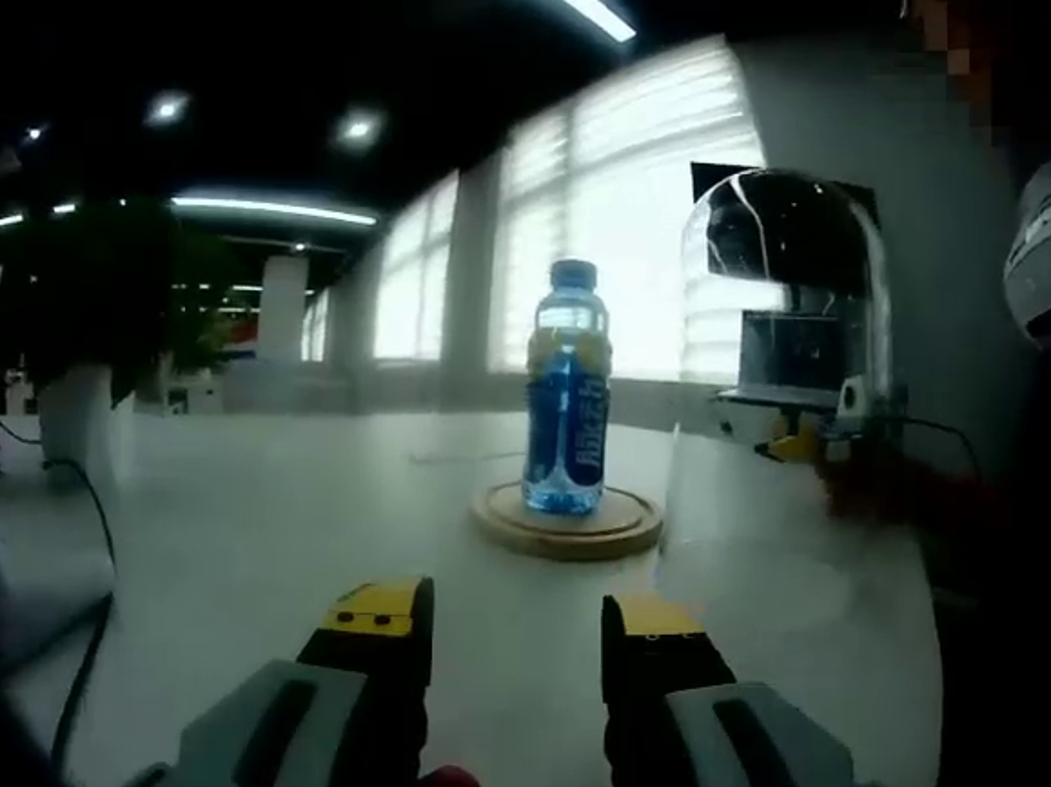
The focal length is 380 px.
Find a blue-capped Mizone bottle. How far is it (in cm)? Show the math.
Location: (569, 349)
Edge pixels: (529, 385), (607, 388)
Size in pixels = √((607 - 529)² + (388 - 385)²) = 78 px
True size ≈ 6.3 cm
Distance from the camera = focal length × true size / size in pixels = 380 × 6.3 / 78 = 30.7 cm
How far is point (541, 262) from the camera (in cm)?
219.3
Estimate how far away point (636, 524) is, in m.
0.295
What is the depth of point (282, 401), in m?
0.969
